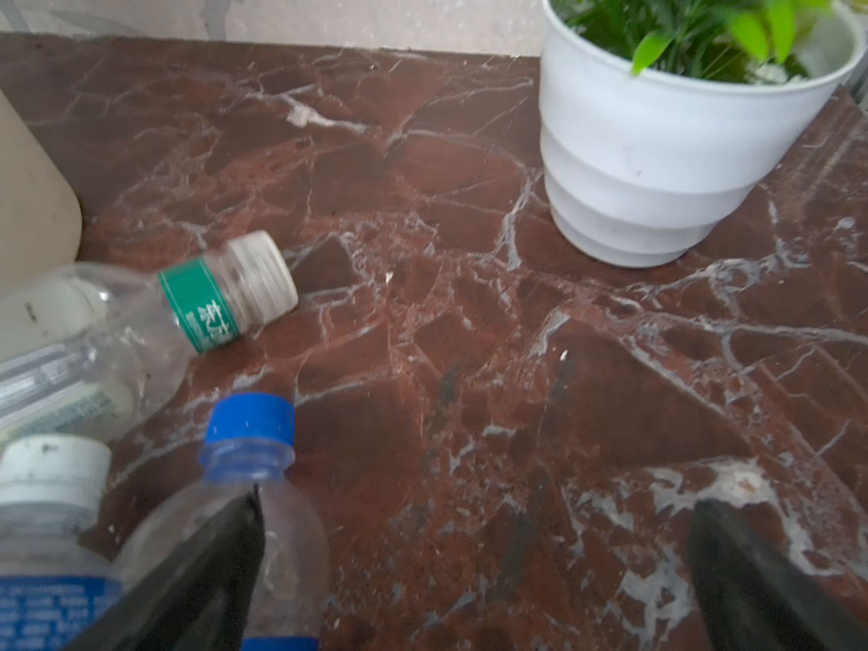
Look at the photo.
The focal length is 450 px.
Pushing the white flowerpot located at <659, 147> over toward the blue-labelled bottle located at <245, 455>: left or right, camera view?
Left.

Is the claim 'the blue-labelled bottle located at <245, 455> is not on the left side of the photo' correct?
No.

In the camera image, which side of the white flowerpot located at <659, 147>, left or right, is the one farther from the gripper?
Right.

